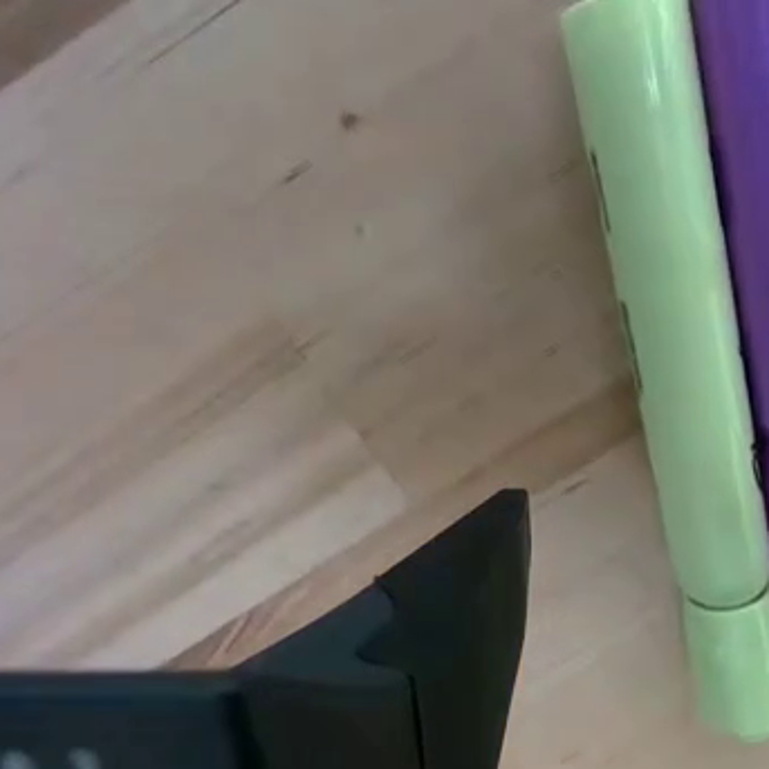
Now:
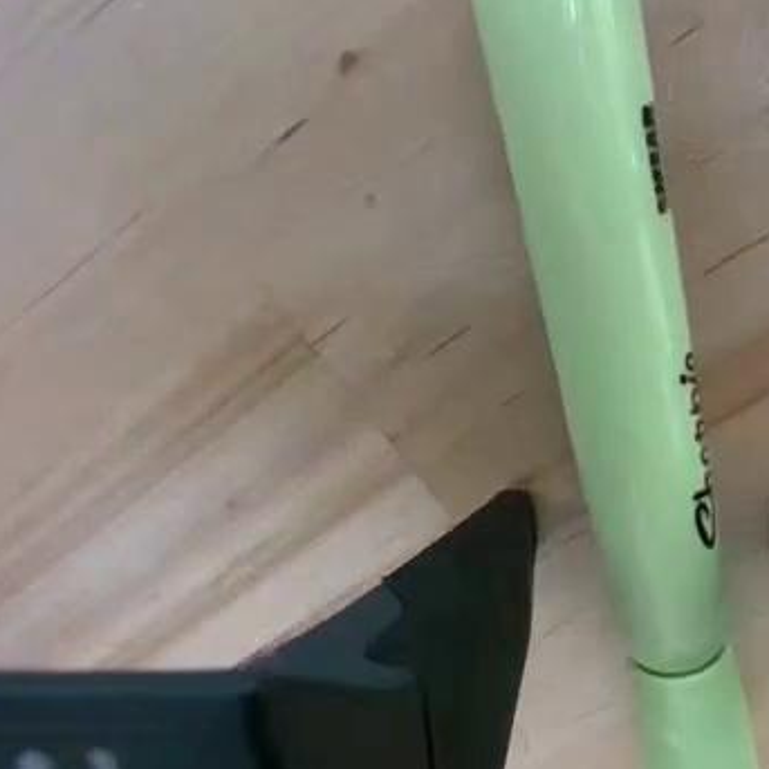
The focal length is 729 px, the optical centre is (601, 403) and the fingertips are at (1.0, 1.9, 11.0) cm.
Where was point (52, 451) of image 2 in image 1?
[51, 437]
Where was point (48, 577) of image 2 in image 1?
[36, 552]
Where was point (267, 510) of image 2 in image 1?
[250, 492]
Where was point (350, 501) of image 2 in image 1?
[324, 486]
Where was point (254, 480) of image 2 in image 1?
[239, 467]
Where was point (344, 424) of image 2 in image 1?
[321, 420]
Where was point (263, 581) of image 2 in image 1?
[243, 555]
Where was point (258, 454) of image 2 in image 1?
[244, 443]
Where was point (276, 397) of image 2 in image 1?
[265, 394]
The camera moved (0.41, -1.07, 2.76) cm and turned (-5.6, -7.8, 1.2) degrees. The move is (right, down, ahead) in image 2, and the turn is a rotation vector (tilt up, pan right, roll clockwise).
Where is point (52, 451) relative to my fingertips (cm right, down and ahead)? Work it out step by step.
Same point in image 1: (51, 437)
Lens distortion: small
Without the rotation = (51, 437) rotated by (5.6, 7.8, -1.2) degrees = (193, 375)
Parallax in x = 193 − 52 = 141 px
Pixels from centre = 193 − 601 = -408 px
Depth = (focal length × move right − pixels from centre × move ahead) / parallax = (729 × 0.41 − (-408) × 2.76) / 141 = (298.89 − (-1126.08)) / 141 = 1424.97 / 141 = 10.1 cm
Right of the camera = (x − centre x) × depth / focal length = (52 − 601) × 10.1 / 729 = -7.6 cm
Down from the camera = (y − centre y) × depth / focal length = (451 − 403) × 10.1 / 729 = 0.7 cm
From the fingertips = (right, down, depth) − fingertips = (-7.6, 0.7, 10.1) − (1.0, 1.9, 11.0) = (-8.6, -1.2, -0.9) cm
Between the fingers? no
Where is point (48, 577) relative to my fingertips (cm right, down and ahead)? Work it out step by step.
Same point in image 1: (36, 552)
Lens distortion: small
Without the rotation = (36, 552) rotated by (5.6, 7.8, -1.2) degrees = (189, 479)
Parallax in x = 189 − 48 = 141 px
Pixels from centre = 189 − 601 = -412 px
Depth = (focal length × move right − pixels from centre × move ahead) / parallax = (729 × 0.41 − (-412) × 2.76) / 141 = (298.89 − (-1137.12)) / 141 = 1436.01 / 141 = 10.2 cm
Right of the camera ≈ -7.9 cm
Down from the camera ≈ 2.5 cm
From the fingertips = (right, down, depth) − fingertips = (-7.9, 2.5, 10.2) − (1.0, 1.9, 11.0) = (-8.9, 0.6, -0.8) cm
Between the fingers? no
